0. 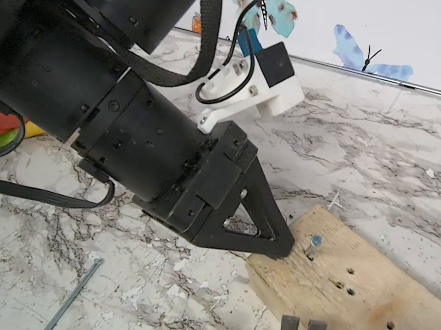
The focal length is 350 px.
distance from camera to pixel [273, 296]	9.7 inches.
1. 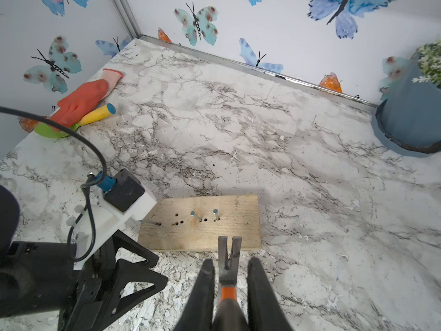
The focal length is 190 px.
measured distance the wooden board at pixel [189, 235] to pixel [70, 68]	24.1 inches.
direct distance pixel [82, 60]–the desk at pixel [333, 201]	30.5 inches.
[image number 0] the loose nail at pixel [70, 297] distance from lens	12.5 inches.
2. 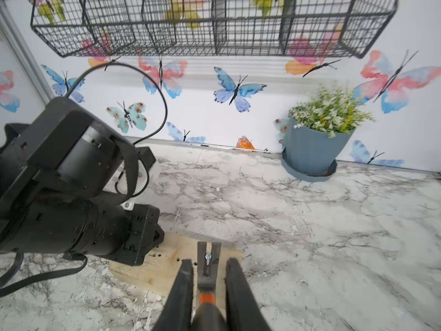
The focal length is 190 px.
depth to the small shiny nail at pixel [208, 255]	3.7 inches.
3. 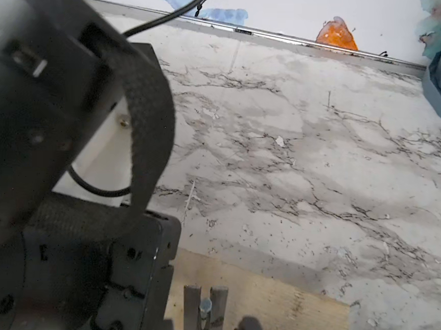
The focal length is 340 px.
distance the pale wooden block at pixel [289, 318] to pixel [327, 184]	5.7 inches.
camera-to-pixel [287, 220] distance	12.9 inches.
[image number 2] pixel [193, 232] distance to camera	14.4 inches.
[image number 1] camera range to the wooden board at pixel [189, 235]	11.8 inches.
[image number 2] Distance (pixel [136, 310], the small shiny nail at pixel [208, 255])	10.7 inches.
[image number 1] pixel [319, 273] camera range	11.3 inches.
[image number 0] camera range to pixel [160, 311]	11.5 inches.
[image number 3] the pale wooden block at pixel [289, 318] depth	9.7 inches.
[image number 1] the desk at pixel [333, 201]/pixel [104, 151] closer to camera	The desk at pixel [333, 201].
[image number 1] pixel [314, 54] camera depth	16.8 inches.
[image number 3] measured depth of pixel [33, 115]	2.5 inches.
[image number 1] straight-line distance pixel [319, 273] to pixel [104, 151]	19.5 inches.
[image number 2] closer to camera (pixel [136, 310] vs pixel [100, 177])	Pixel [100, 177].
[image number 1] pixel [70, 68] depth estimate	22.4 inches.
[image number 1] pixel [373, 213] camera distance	12.3 inches.
